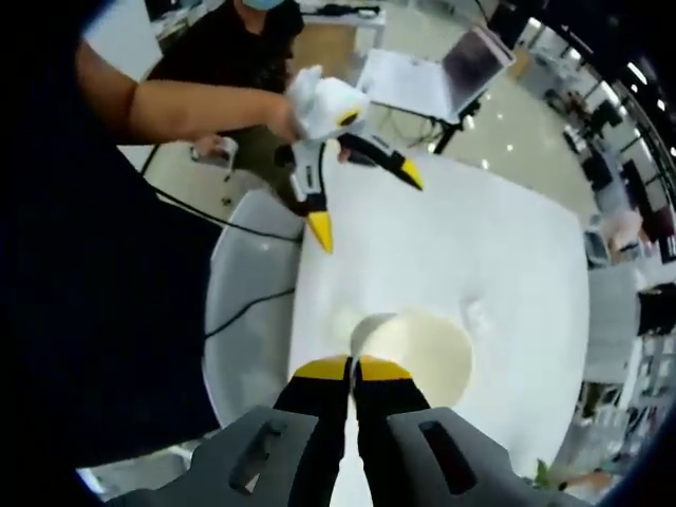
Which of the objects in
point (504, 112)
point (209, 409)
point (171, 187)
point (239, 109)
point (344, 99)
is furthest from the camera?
point (504, 112)

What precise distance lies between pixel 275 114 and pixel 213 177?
901 millimetres

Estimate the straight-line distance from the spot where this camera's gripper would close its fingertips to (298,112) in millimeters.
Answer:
216

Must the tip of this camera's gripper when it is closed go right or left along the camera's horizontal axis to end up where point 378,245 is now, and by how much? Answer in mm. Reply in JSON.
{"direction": "right", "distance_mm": 54}

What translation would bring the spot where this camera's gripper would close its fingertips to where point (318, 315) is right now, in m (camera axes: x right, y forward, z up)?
(-0.074, 0.317, -0.064)

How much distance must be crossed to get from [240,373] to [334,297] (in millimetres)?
244

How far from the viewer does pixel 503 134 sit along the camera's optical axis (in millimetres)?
1891

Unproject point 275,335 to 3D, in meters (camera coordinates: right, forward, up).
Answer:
(-0.155, 0.432, -0.164)

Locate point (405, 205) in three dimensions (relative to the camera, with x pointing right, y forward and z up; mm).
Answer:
(136, 526, 126)

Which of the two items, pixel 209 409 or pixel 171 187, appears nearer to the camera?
pixel 209 409

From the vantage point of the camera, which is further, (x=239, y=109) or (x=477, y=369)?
(x=477, y=369)

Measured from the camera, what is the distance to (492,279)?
0.51m

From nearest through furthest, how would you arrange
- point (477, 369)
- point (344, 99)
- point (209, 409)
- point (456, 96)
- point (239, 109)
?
1. point (344, 99)
2. point (239, 109)
3. point (209, 409)
4. point (456, 96)
5. point (477, 369)

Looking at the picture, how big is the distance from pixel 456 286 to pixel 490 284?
0.11 m

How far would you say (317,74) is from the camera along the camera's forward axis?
0.529 feet

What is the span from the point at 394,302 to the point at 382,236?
0.492ft

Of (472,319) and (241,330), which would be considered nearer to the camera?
(241,330)

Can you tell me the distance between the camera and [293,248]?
0.47m

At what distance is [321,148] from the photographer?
9.41 inches

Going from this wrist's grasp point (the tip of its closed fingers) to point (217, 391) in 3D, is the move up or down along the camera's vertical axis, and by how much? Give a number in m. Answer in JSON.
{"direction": "down", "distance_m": 0.162}

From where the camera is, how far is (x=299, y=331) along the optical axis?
43.3 cm

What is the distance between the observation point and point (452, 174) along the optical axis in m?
0.57

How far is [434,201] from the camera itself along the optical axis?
0.54 metres

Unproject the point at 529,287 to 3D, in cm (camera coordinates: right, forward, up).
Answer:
(55.0, 51.6, -9.4)

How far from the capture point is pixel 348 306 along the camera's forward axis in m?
0.46

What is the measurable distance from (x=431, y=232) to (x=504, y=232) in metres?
0.26

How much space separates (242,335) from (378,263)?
313 mm
